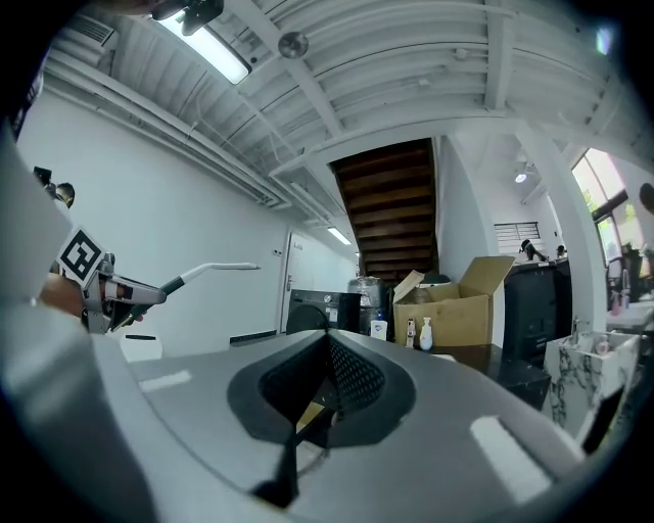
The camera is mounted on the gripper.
Input: Which one is more distant from the lens: the spot at pixel <362, 158> or the spot at pixel <451, 170>?
Output: the spot at pixel <362, 158>
Input: Quick one: the spot at pixel <279, 303> or the spot at pixel <367, 281>, which is farther out from the camera?
Output: the spot at pixel <279, 303>
Input: Find the distance between the spot at pixel <324, 171> and the camera. A rough figure will do.
Output: approx. 6 feet
Input: The spot at pixel <253, 226> is how far from the camera? A rough figure will do.
Output: approx. 8 feet
Input: I want to know how far the spot at pixel <362, 158> is from the spot at pixel <367, 281>. A rough figure will do.
Output: approx. 5 feet
